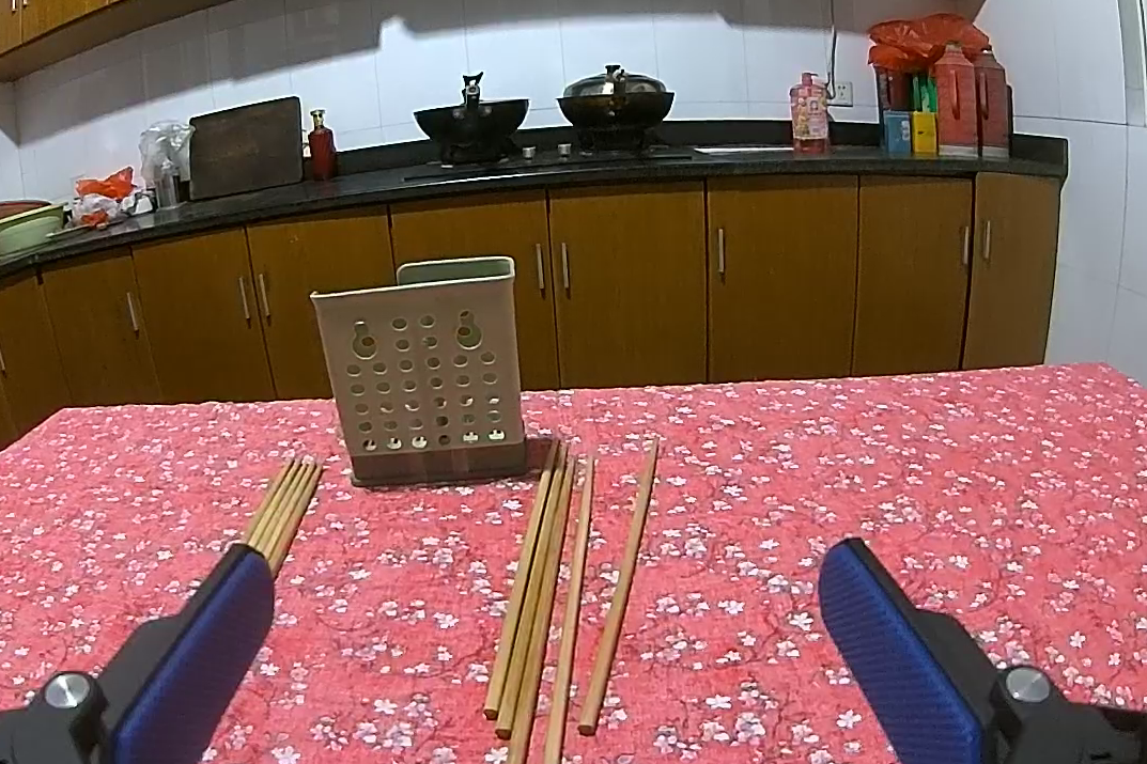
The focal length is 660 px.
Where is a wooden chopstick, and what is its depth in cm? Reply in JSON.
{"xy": [645, 493], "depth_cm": 42.5}
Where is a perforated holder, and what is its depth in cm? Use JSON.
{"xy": [419, 353], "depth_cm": 42.5}
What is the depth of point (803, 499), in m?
0.401
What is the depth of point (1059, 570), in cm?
28.5
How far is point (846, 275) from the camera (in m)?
1.581
